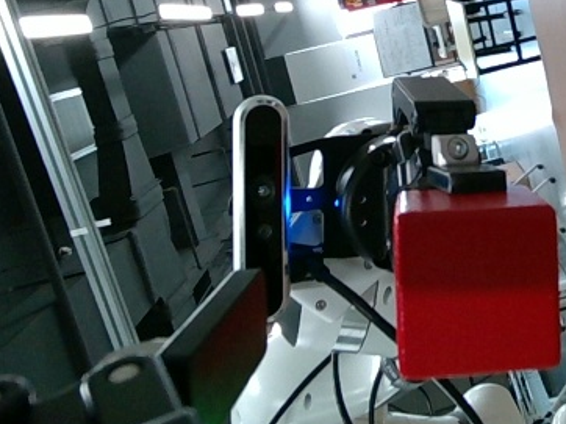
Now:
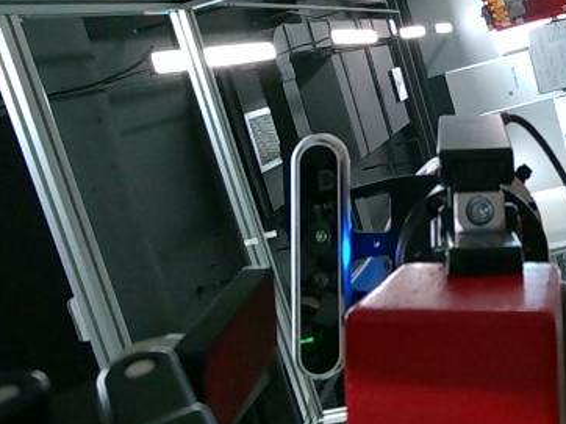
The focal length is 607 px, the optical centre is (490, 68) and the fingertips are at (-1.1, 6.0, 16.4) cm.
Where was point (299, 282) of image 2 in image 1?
[243, 234]
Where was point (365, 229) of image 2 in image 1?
[297, 185]
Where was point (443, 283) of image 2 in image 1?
[448, 198]
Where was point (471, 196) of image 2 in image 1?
[449, 137]
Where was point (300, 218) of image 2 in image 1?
[244, 174]
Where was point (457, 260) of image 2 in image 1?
[457, 181]
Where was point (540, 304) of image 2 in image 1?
[536, 203]
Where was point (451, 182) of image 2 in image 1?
[425, 128]
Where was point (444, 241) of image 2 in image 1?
[423, 176]
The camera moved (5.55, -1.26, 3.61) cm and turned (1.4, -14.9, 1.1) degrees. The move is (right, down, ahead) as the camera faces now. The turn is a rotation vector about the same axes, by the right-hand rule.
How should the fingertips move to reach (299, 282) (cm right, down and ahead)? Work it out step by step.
Match in image 1: (243, 234)
Lens distortion: small
With the camera's turn undone = (243, 234) rotated by (-1.4, 14.9, -1.1) degrees = (415, 242)
Parallax in x = 415 - 299 = 116 px
Pixels from centre = 415 - 490 = -75 px
Depth = (focal length × move right - pixels from centre × move ahead) / parallax = (607 × 5.55 - (-75) × 3.61) / 116 = (3368.85 - (-270.75)) / 116 = 3639.6 / 116 = 31.4 cm
Right of the camera = (x - centre x) × depth / focal length = (299 - 490) × 31.4 / 607 = -9.9 cm
Down from the camera = (y - centre y) × depth / focal length = (282 - 68) × 31.4 / 607 = 11.1 cm
From the fingertips = (right, down, depth) - fingertips = (-9.9, 11.1, 31.4) - (-1.1, 6.0, 16.4) = (-8.8, 5.1, 15.0) cm
Would closing now pinch that exact spot? no
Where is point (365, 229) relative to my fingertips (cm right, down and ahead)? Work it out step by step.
Match in image 1: (297, 185)
Lens distortion: small
With the camera's turn undone = (297, 185) rotated by (-1.4, 14.9, -1.1) degrees = (463, 197)
Parallax in x = 463 - 365 = 98 px
Pixels from centre = 463 - 490 = -27 px
Depth = (focal length × move right - pixels from centre × move ahead) / parallax = (607 × 5.55 - (-27) × 3.61) / 98 = (3368.85 - (-97.47)) / 98 = 3466.32 / 98 = 35.4 cm
Right of the camera = (x - centre x) × depth / focal length = (365 - 490) × 35.4 / 607 = -7.3 cm
Down from the camera = (y - centre y) × depth / focal length = (229 - 68) × 35.4 / 607 = 9.4 cm
From the fingertips = (right, down, depth) - fingertips = (-7.3, 9.4, 35.4) - (-1.1, 6.0, 16.4) = (-6.2, 3.4, 19.0) cm
Would closing now pinch that exact spot? no
